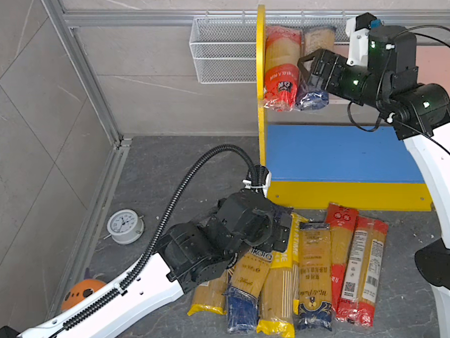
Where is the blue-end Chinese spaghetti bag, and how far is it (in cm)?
(316, 249), 91.9 cm
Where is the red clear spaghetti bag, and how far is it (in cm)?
(283, 45), 80.2 cm
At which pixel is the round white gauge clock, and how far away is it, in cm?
(123, 225), 96.9 cm
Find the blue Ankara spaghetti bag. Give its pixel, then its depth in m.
(252, 267), 0.847 m
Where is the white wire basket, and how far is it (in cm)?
(213, 40), 99.9 cm
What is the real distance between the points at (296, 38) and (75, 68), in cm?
64.3
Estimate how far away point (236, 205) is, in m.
0.50
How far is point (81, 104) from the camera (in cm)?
107.2
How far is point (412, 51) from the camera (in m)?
0.52
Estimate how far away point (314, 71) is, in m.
0.62
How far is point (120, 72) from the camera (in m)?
1.08
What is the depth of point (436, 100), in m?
0.52
